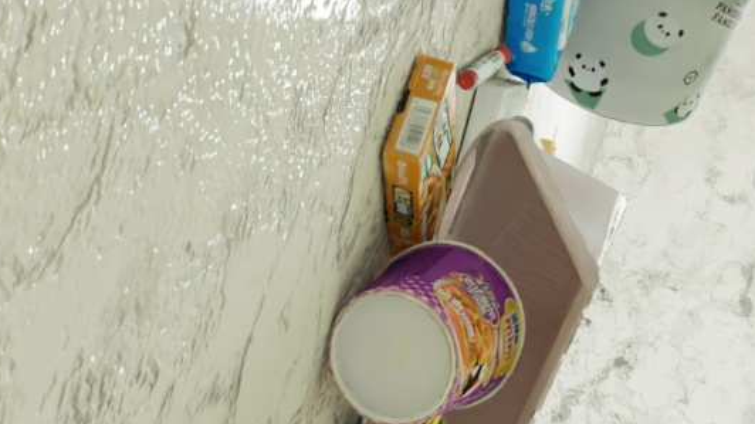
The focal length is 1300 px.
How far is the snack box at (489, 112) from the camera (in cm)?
113.8
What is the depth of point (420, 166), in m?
0.83
